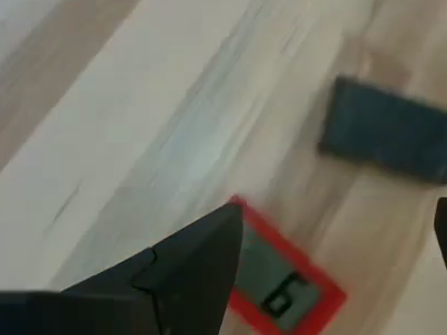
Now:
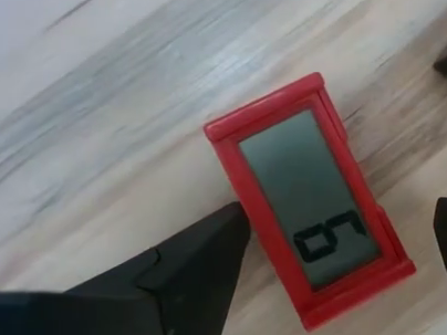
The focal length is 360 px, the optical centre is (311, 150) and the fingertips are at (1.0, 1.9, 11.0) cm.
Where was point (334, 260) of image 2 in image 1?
[295, 310]
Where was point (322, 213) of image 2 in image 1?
[276, 279]
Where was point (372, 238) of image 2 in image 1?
[314, 285]
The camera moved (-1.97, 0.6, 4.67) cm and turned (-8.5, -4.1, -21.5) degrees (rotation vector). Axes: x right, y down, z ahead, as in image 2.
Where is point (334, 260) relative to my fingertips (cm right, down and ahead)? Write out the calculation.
Match in image 1: (295, 310)
Lens distortion: small
Without the rotation = (295, 310) rotated by (8.5, 4.1, 21.5) degrees = (276, 239)
Shift in x = 276 − 334 = -58 px
Pixels from centre = 276 − 311 = -35 px
Depth = (focal length × move right − pixels from centre × move ahead) ÷ shift = (360 × (-1.97) − (-35) × 4.67) ÷ (-58) = (-709.2 − (-163.45)) ÷ (-58) = -545.75 ÷ (-58) = 9.4 cm
Right of the camera = (x − centre x) × depth ÷ focal length = (334 − 311) × 9.4 ÷ 360 = 0.6 cm
Down from the camera = (y − centre y) × depth ÷ focal length = (260 − 150) × 9.4 ÷ 360 = 2.9 cm
From the fingertips = (right, down, depth) − fingertips = (0.6, 2.9, 9.4) − (1.0, 1.9, 11.0) = (-0.4, 1.0, -1.6) cm
If I closed now, would that point be between the fingertips? yes
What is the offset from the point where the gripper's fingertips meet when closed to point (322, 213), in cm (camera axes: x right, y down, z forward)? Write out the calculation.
Match in image 1: (276, 279)
Lens distortion: small
Without the rotation = (276, 279) rotated by (8.5, 4.1, 21.5) degrees = (269, 206)
Shift in x = 269 − 322 = -53 px
Pixels from centre = 269 − 311 = -42 px
Depth = (focal length × move right − pixels from centre × move ahead) ÷ shift = (360 × (-1.97) − (-42) × 4.67) ÷ (-53) = (-709.2 − (-196.14)) ÷ (-53) = -513.06 ÷ (-53) = 9.7 cm
Right of the camera = (x − centre x) × depth ÷ focal length = (322 − 311) × 9.7 ÷ 360 = 0.3 cm
Down from the camera = (y − centre y) × depth ÷ focal length = (213 − 150) × 9.7 ÷ 360 = 1.7 cm
From the fingertips = (right, down, depth) − fingertips = (0.3, 1.7, 9.7) − (1.0, 1.9, 11.0) = (-0.7, -0.2, -1.3) cm
If I closed now, would that point be between the fingertips? yes
